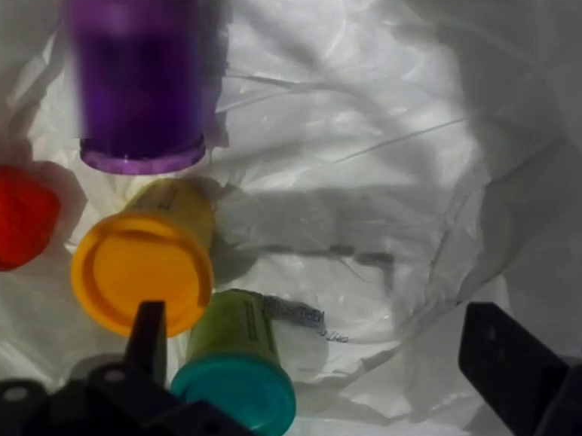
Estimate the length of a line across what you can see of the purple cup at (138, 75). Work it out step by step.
Real size ≈ 4.0 cm
Edge pixels: (77, 78), (199, 73)
Apparent size = √((199 − 77)² + (78 − 73)²) = 122 px
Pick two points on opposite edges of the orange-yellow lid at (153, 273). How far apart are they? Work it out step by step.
Real size ≈ 5.0 cm
Edge pixels: (71, 271), (212, 276)
Apparent size = √((212 − 71)² + (276 − 271)²) = 141 px
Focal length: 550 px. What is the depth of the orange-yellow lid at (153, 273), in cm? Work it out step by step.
Depth = focal length × real size ÷ apparent size = 550 × 5.0 ÷ 141 = 19.5 cm
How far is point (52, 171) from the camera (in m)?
0.235
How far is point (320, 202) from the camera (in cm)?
22.7
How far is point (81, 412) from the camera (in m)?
0.111
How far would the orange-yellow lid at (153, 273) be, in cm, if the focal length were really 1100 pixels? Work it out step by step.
Depth = focal length × real size ÷ apparent size = 1100 × 5.0 ÷ 141 = 39.0 cm
